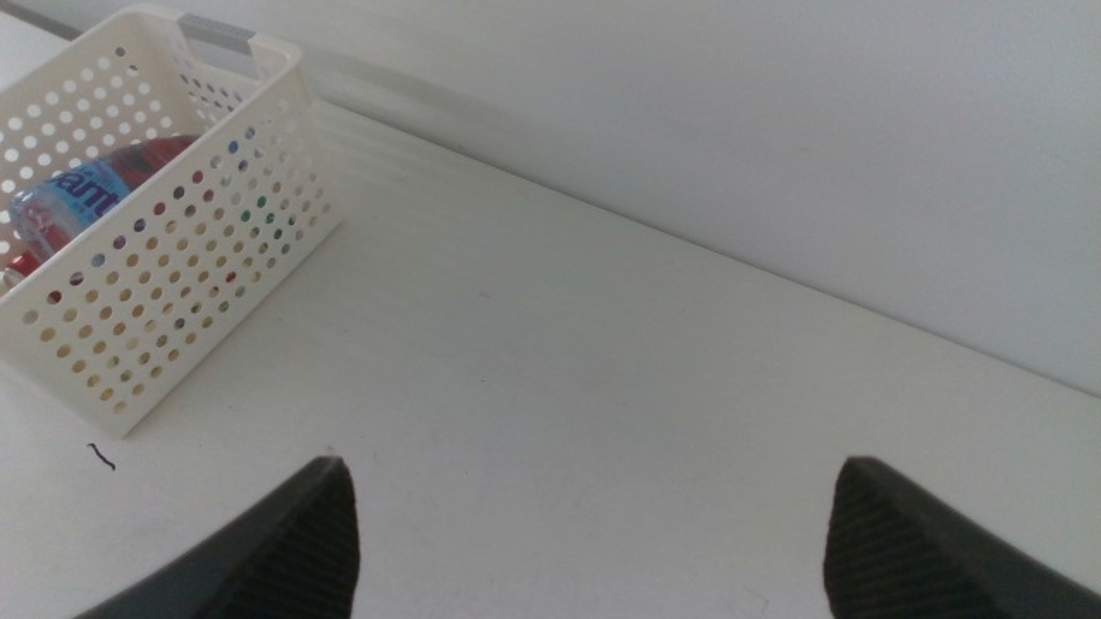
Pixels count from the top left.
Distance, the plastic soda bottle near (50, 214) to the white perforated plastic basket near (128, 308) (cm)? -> 10.1 centimeters
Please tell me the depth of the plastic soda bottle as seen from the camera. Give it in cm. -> 49.9 centimeters
